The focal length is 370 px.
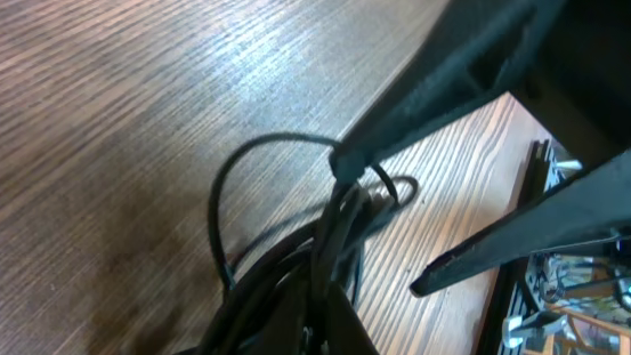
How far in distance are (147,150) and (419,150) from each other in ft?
0.726

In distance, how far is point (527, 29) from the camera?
0.094 metres

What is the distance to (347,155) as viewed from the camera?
0.094 m

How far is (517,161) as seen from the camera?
0.480 meters

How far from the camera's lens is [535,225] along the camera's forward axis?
76 millimetres

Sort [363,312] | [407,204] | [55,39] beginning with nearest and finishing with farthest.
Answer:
1. [55,39]
2. [363,312]
3. [407,204]

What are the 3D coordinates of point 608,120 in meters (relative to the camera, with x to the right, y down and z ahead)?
(0.085, -0.017, 0.105)

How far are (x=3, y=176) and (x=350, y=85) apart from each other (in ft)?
0.636

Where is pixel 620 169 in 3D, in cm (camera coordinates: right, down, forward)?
(5.9, -0.2, 7.1)

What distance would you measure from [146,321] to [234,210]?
0.061 metres

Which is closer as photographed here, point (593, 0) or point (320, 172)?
point (593, 0)

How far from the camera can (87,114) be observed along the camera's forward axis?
0.143 meters

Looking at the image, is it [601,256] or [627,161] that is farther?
[601,256]

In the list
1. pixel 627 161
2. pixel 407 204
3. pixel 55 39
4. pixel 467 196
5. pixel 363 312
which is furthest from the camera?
pixel 467 196

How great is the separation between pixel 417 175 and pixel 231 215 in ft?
0.578

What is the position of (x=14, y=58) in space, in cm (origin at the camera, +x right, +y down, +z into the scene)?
(-10.6, -4.2, 12.9)

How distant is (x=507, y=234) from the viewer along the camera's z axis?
79mm

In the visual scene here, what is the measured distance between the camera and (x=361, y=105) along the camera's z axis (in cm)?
26.1

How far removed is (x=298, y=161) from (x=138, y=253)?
3.87 inches

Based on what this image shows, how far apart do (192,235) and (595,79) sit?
161 millimetres

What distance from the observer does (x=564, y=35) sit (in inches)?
4.05

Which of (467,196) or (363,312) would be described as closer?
(363,312)

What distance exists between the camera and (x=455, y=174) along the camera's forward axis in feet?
1.166
